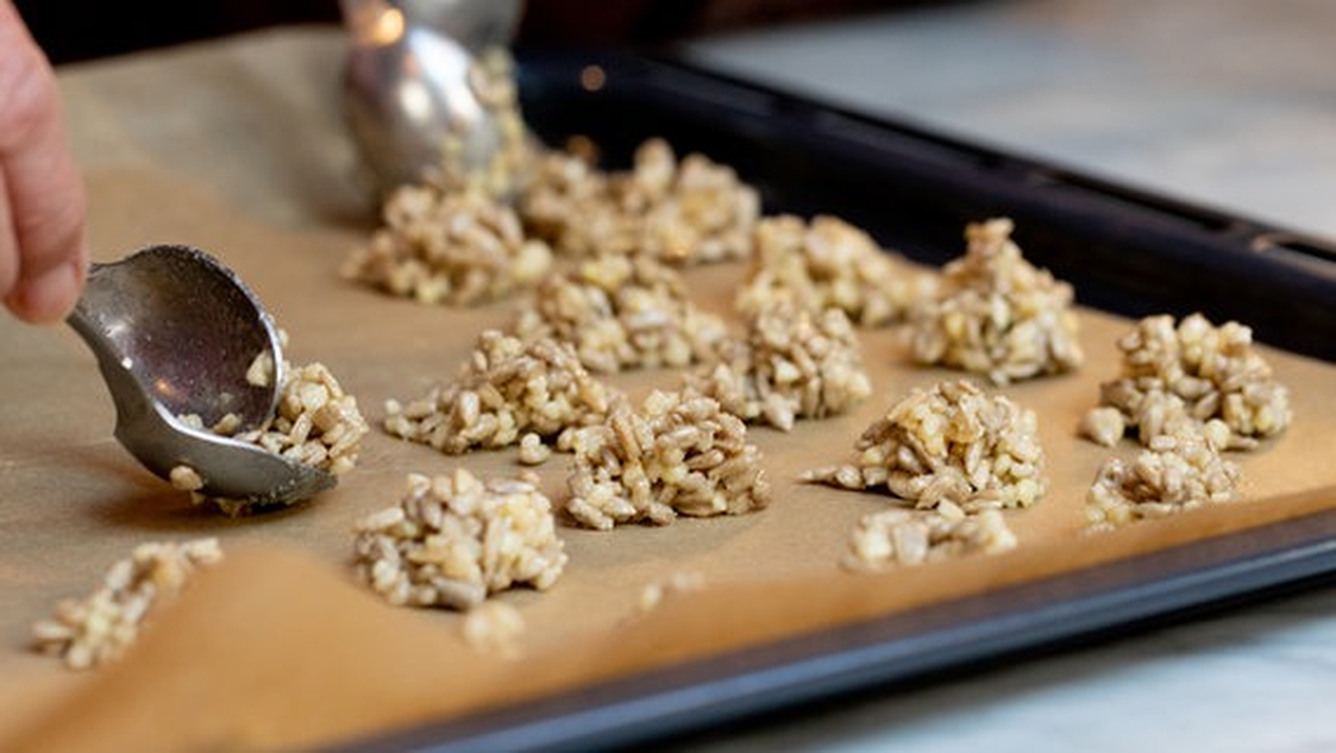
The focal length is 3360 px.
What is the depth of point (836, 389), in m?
0.628
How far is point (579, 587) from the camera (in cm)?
54.9
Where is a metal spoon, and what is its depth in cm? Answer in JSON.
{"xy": [189, 370], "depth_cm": 59.1}
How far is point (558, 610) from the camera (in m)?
0.540
